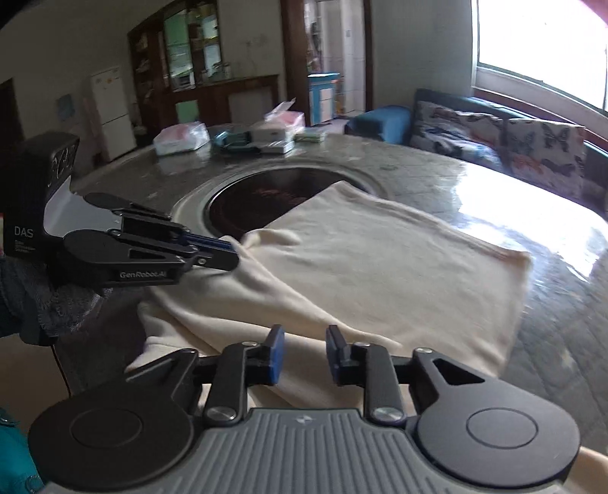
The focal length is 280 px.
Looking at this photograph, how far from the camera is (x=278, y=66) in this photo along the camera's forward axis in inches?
80.01

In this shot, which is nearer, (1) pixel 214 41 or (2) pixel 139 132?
(1) pixel 214 41

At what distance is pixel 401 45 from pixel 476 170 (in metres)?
1.732

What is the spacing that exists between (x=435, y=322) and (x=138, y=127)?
462.0cm

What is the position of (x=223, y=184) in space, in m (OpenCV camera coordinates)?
(-0.138, -0.137, 0.453)

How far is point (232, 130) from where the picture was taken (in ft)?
2.468

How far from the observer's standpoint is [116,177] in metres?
0.560

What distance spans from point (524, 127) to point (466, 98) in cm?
43.9

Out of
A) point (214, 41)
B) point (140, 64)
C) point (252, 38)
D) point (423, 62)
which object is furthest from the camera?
point (140, 64)

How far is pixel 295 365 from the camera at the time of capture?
149mm

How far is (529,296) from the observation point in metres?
0.223

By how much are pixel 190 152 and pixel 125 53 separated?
4355 mm

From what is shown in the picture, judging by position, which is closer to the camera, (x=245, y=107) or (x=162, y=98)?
(x=245, y=107)

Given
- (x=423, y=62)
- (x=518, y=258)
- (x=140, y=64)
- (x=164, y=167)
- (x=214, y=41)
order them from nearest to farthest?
1. (x=518, y=258)
2. (x=164, y=167)
3. (x=423, y=62)
4. (x=214, y=41)
5. (x=140, y=64)

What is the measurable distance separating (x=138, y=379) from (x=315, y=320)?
15.0cm

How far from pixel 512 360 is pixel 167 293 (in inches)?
11.95

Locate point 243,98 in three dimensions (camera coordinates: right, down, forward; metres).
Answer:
(-0.572, -1.535, 2.246)

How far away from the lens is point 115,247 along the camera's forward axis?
0.161 meters

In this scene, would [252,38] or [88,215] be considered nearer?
[88,215]

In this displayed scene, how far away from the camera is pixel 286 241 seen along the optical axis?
30.3cm

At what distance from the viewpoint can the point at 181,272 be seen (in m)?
0.200

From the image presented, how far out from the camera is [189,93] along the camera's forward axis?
2.028m

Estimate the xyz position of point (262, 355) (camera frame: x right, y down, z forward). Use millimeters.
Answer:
(-15, 31, 92)
